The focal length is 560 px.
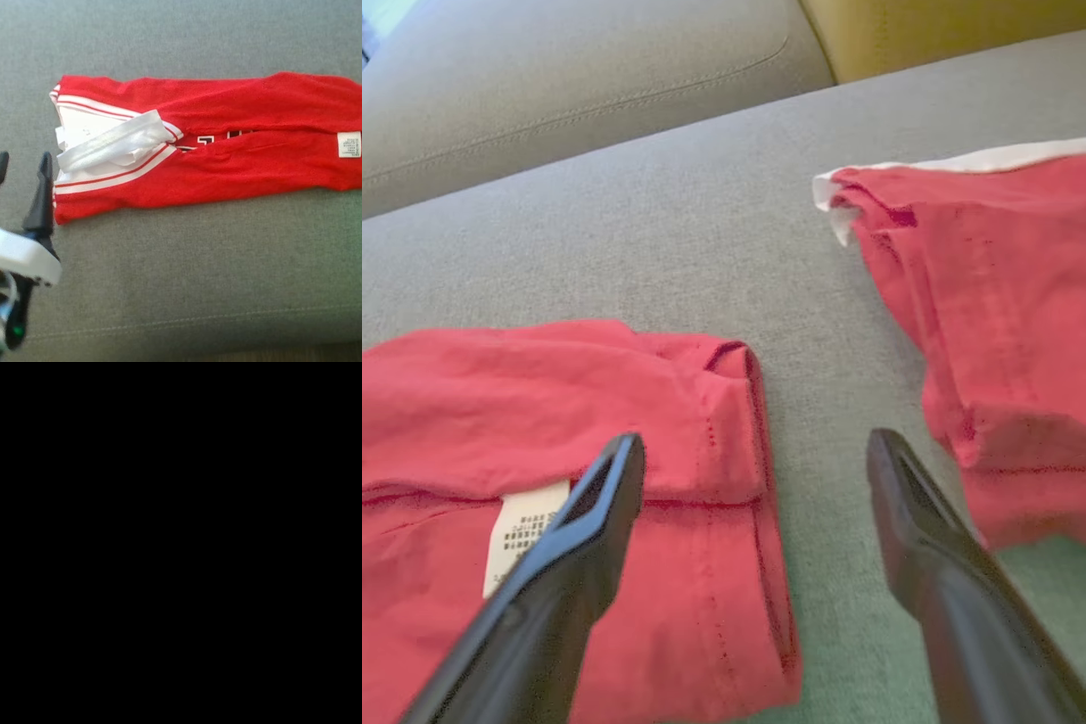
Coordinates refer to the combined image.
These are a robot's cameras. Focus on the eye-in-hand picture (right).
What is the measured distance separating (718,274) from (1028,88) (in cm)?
21.9

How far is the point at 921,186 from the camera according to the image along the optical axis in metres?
0.183

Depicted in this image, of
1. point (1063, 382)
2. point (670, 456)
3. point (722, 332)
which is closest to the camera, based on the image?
point (1063, 382)

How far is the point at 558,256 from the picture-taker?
0.301m

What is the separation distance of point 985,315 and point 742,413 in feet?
0.230

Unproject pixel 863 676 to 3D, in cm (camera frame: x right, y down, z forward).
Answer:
(3.9, 8.7, 14.8)

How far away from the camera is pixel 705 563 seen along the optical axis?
144 mm

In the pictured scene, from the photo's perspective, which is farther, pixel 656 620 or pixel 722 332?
pixel 722 332

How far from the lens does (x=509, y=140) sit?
0.543 m

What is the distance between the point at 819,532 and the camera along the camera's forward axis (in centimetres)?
17.4

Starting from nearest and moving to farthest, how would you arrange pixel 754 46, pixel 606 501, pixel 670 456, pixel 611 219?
pixel 606 501 → pixel 670 456 → pixel 611 219 → pixel 754 46

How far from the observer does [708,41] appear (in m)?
0.545

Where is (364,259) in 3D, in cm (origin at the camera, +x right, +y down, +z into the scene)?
(-22.2, -6.3, 35.8)

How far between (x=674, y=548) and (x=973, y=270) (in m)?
0.110

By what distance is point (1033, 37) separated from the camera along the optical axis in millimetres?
467

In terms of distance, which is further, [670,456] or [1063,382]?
[670,456]

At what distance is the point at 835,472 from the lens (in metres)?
0.185

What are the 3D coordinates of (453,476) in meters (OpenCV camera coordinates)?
(-0.087, 0.037, 0.181)

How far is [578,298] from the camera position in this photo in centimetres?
27.1

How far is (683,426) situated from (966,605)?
0.108 metres

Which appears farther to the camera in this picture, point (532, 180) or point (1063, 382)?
point (532, 180)

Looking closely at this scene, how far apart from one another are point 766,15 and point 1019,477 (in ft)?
1.835

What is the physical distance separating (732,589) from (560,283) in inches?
7.57
